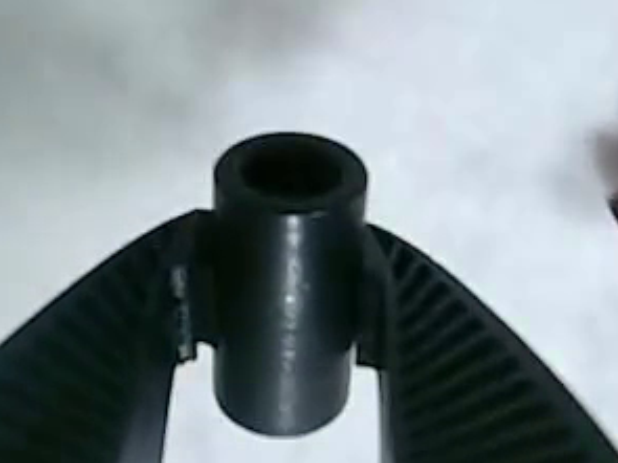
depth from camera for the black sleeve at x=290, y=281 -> Depth: 11.6 cm.
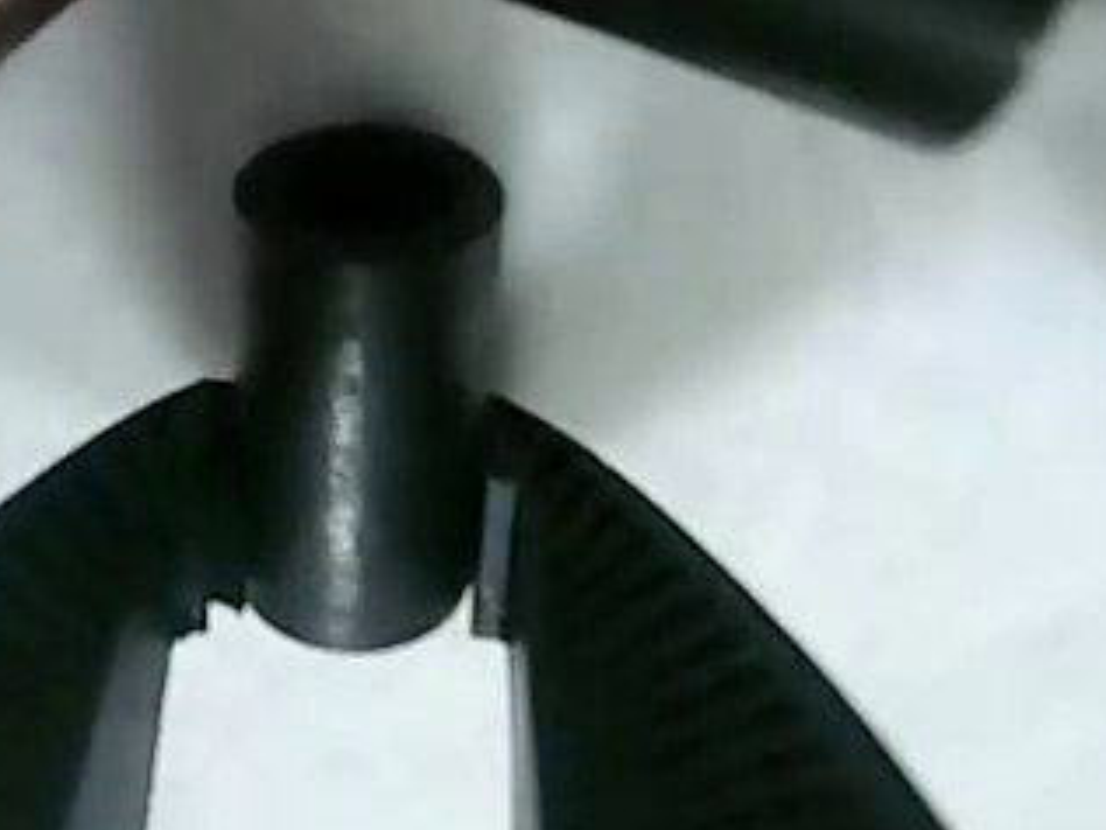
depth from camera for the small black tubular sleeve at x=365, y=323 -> Depth: 10.3 cm.
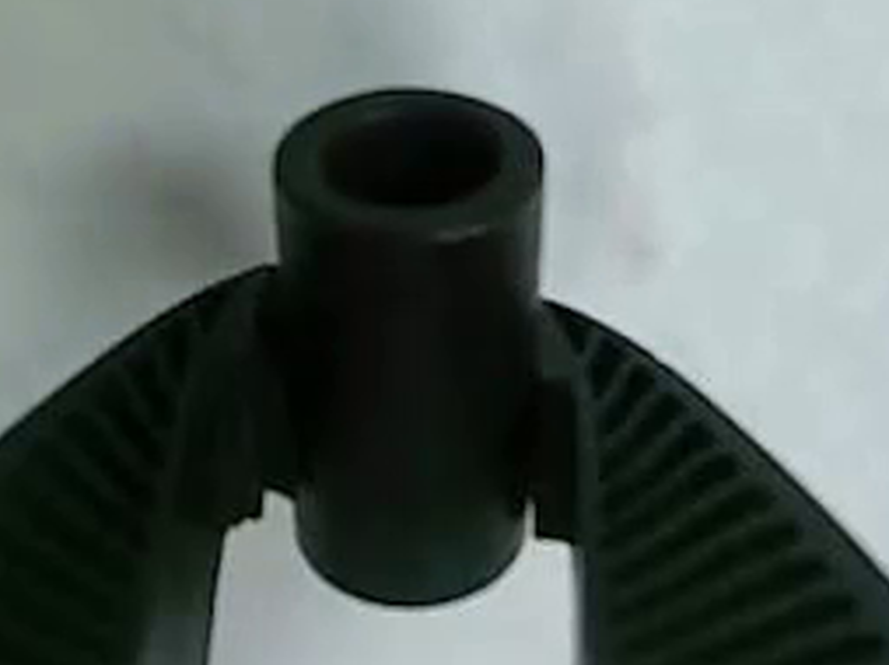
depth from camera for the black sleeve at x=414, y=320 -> Depth: 11.3 cm.
